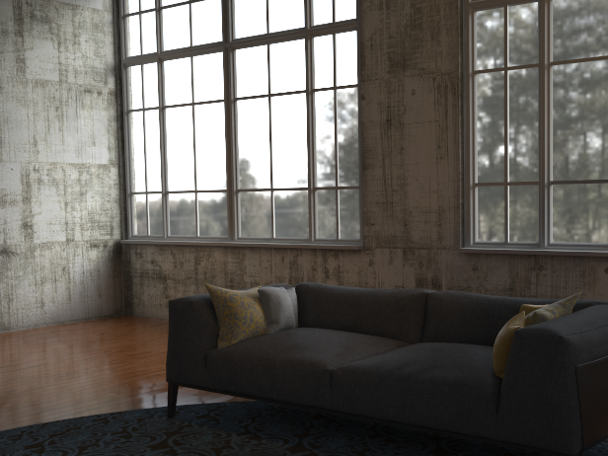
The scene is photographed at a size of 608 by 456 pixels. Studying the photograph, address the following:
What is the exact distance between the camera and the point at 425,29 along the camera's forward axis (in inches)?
329

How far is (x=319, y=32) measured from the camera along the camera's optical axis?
924 centimetres

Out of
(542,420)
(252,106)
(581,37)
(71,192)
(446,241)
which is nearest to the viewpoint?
(542,420)

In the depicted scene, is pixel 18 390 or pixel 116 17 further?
pixel 116 17

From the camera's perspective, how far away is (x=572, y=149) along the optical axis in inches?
296

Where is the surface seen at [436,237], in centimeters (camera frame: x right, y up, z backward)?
(128, -9, -836)

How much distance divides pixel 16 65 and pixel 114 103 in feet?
4.60

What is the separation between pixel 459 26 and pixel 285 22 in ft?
7.25

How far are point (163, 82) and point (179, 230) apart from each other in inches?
71.4

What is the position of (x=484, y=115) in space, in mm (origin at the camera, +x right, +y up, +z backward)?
(1667, 1036, -8062)

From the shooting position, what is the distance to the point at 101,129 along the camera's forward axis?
11.2m

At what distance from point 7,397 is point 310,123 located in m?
4.24

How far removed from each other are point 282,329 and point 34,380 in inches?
104

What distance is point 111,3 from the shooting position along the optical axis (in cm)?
1129

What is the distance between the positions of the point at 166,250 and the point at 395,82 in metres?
3.83

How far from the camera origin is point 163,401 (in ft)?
21.2

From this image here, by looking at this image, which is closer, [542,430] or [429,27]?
[542,430]

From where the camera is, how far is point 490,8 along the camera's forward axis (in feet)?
26.2

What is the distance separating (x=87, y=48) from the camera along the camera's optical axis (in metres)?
11.0

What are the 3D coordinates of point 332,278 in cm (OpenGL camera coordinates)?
(30, -54, -921)

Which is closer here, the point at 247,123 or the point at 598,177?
the point at 598,177

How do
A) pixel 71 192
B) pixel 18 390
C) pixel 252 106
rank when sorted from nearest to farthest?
pixel 18 390, pixel 252 106, pixel 71 192

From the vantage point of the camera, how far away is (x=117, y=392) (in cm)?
680
